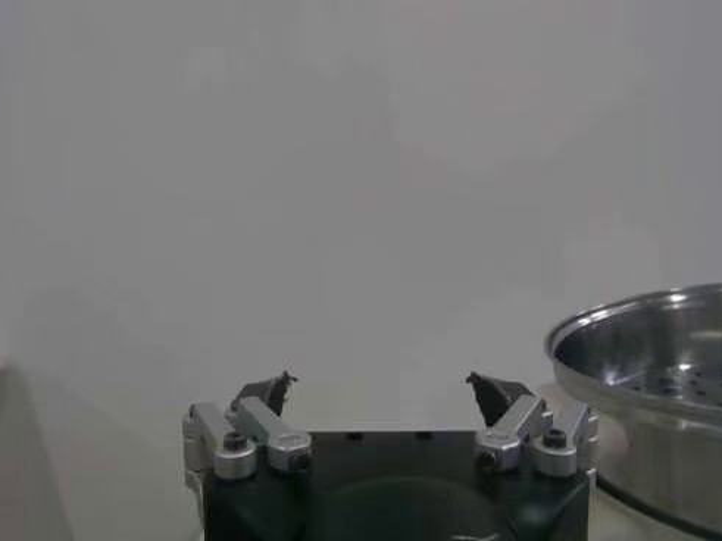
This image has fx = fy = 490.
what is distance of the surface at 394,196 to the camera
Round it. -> 0.61 metres
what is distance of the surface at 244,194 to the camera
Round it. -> 0.61 metres
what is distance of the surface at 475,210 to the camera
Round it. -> 0.62 metres
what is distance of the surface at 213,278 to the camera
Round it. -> 0.62 metres
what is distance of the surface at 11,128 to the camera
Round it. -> 0.58 metres
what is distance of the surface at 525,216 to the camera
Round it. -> 0.62 metres
